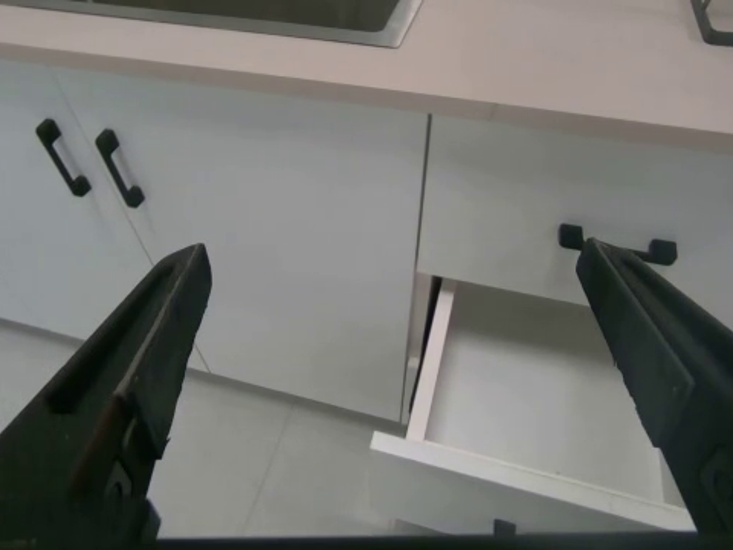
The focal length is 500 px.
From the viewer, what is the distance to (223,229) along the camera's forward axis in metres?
0.56

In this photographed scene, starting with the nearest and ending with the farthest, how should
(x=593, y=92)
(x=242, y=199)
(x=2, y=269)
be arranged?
(x=593, y=92), (x=242, y=199), (x=2, y=269)

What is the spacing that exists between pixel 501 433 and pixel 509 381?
0.230 ft

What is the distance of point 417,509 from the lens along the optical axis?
1.683ft

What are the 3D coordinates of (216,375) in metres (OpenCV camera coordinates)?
(-0.288, 0.189, 0.929)

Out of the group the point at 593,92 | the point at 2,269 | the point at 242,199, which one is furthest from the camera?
the point at 2,269

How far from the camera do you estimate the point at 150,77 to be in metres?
0.41

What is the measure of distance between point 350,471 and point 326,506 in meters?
0.07

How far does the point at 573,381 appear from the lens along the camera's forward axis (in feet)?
2.10

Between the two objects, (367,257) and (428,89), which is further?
(367,257)

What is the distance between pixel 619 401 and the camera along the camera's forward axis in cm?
61.9

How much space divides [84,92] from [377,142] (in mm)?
281

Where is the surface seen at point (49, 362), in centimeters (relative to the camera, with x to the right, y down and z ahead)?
(-62.9, 17.4, 95.7)

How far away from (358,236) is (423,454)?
0.22 meters

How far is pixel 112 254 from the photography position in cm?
65.7

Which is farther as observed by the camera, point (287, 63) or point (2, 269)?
point (2, 269)

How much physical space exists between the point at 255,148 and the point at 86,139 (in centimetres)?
19.5

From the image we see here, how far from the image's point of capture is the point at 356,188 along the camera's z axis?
0.46 metres

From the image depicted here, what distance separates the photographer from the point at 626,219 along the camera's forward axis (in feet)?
1.35

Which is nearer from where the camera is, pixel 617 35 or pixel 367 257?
pixel 617 35

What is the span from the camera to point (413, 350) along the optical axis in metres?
0.65

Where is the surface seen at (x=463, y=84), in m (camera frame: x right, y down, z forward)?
(0.070, -0.140, 0.366)

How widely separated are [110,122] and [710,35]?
0.53m
